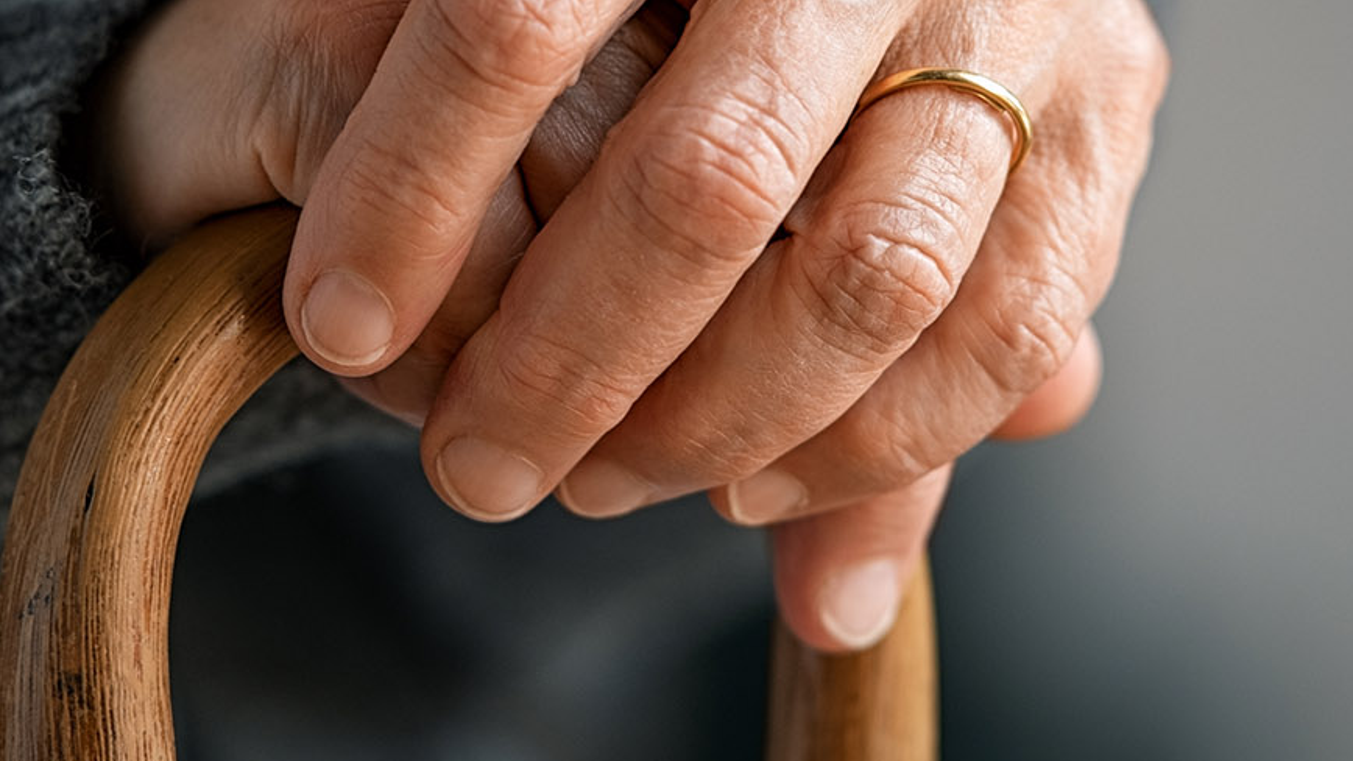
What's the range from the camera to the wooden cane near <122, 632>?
24.4 cm
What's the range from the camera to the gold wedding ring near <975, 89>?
26.9 cm
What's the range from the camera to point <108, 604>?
24.4 cm
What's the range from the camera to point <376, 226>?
25.8 cm
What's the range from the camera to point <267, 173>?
28.7 cm
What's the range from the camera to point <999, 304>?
27.8 cm
